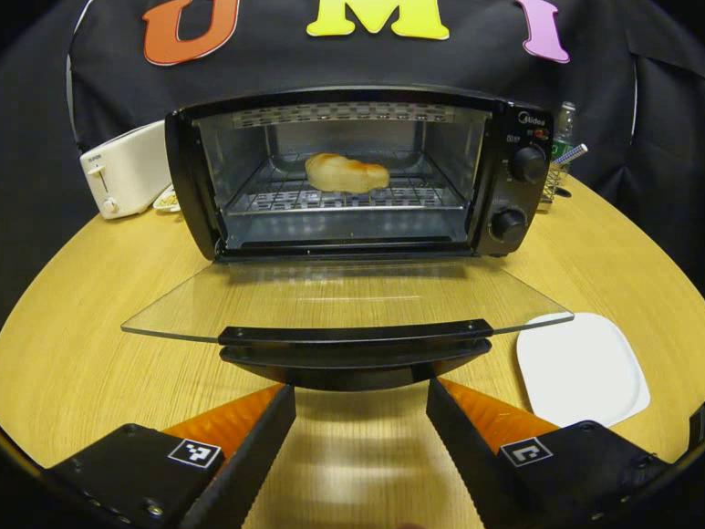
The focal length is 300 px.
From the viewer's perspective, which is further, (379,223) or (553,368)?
(379,223)

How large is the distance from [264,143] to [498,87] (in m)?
0.609

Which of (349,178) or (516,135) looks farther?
(349,178)

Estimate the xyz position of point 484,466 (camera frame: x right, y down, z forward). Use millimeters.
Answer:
(42, 75, 65)

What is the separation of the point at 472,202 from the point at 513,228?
47 mm

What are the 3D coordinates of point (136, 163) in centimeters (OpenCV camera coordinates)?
(-39.4, -20.4, 38.8)

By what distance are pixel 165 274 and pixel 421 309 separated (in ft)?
0.961

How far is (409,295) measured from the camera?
0.263 m

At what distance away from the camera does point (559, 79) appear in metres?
0.494

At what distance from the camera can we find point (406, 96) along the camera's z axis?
0.605 feet

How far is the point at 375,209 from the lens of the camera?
0.974 feet

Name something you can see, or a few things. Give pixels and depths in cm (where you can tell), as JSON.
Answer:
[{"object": "white plate", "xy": [579, 368], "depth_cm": 17.1}, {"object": "white toaster", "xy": [123, 171]}, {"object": "glass door", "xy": [341, 295]}, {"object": "electric oven", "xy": [523, 194], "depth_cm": 22.8}, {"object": "door handle", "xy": [355, 336], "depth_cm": 11.9}, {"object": "table", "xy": [86, 355]}]

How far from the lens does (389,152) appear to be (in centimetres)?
43.1

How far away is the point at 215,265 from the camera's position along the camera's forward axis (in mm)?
310

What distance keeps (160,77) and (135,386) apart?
0.786m

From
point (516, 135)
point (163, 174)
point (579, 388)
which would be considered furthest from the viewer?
point (163, 174)

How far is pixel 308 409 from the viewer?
0.178 meters

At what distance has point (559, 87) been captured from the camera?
510 millimetres
